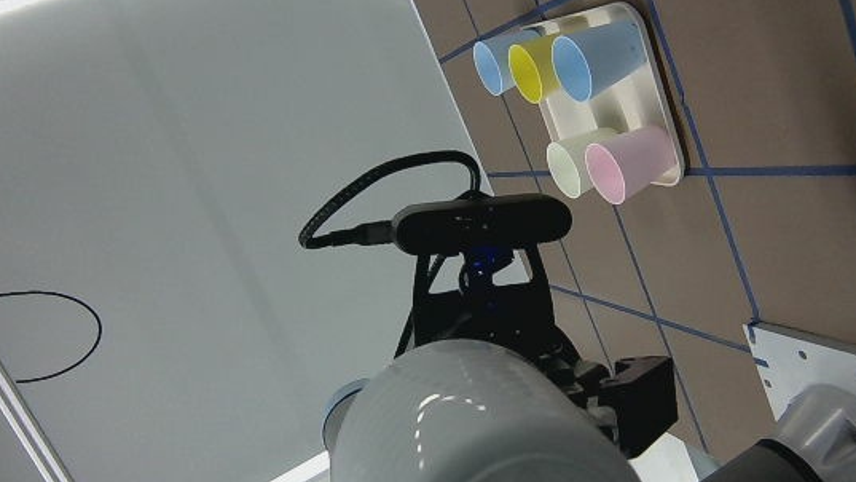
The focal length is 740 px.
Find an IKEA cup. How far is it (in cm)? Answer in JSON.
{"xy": [598, 56], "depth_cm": 78.2}
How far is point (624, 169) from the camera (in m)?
0.813
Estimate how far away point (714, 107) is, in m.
0.757
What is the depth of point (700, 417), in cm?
112.0
